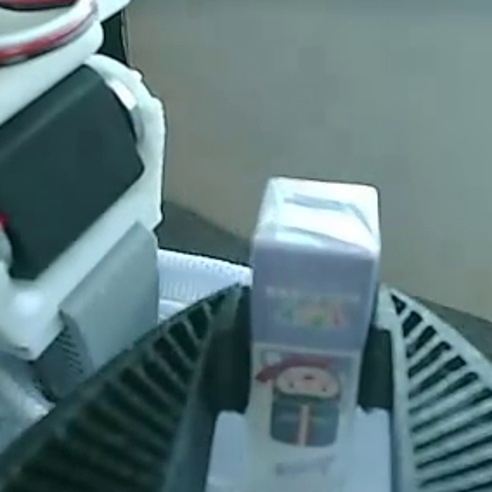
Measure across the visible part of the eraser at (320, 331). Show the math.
Actual size ≈ 1.7 cm
Endpoints: (252, 330), (368, 333)
Apparent size = sqrt((368 - 252)^2 + (333 - 330)^2) = 116 px
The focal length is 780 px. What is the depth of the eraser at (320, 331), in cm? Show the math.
Depth = focal length * actual size / apparent size = 780 * 1.7 / 116 = 11.4 cm
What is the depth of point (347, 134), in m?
0.573
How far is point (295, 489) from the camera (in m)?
0.122
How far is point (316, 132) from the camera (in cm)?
59.5
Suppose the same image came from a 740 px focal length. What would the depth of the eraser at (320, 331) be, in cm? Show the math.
Depth = focal length * actual size / apparent size = 740 * 1.7 / 116 = 10.8 cm
